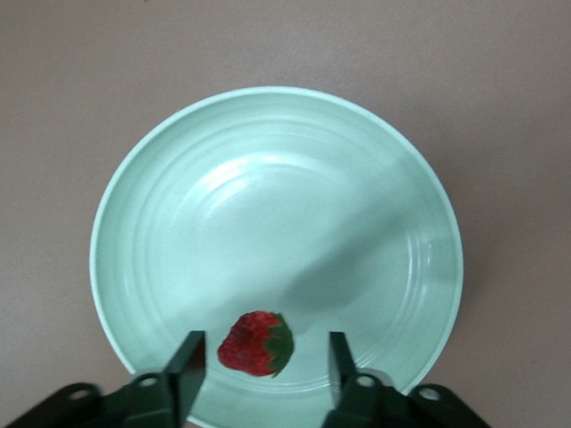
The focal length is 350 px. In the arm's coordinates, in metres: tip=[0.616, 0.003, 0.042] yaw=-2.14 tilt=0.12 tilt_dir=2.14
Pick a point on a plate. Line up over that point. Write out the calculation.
Plate: at (274, 198)
Spot straight below the gripper: (266, 348)
Offset right in the image ≈ 0.002 m
Offset up in the image ≈ 0.065 m
Image right, in the arm's axes = (cos(yaw), sin(yaw)) = (cos(-2.14), sin(-2.14)) = (-0.539, -0.842)
Image up, in the arm's axes = (-sin(yaw), cos(yaw)) = (0.842, -0.539)
Move = offset right × image right + offset up × image up = 0.002 × (-0.539, -0.842) + 0.065 × (0.842, -0.539) = (0.054, -0.037) m
Goal = tip + move = (0.616, 0.003) + (0.054, -0.037) = (0.670, -0.034) m
Length of the move = √(0.054² + (-0.037)²) = 0.065 m
Already lined up (within 0.02 m)? 0.065 ≥ 0.02, so no
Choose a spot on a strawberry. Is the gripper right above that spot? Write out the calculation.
Strawberry: at (256, 348)
Spot straight below the gripper: (266, 348)
Offset right in the image ≈ -0.003 m
Offset up in the image ≈ 0.006 m
Image right, in the arm's axes = (cos(yaw), sin(yaw)) = (cos(-2.14), sin(-2.14)) = (-0.539, -0.842)
Image up, in the arm's axes = (-sin(yaw), cos(yaw)) = (0.842, -0.539)
Move = offset right × image right + offset up × image up = -0.003 × (-0.539, -0.842) + 0.006 × (0.842, -0.539) = (0.007, -0.001) m
Goal = tip + move = (0.616, 0.003) + (0.007, -0.001) = (0.623, 0.002) m
Length of the move = √(0.007² + (-0.001)²) = 0.007 m
Lined up (within 0.02 m)? 0.007 < 0.02, so yes
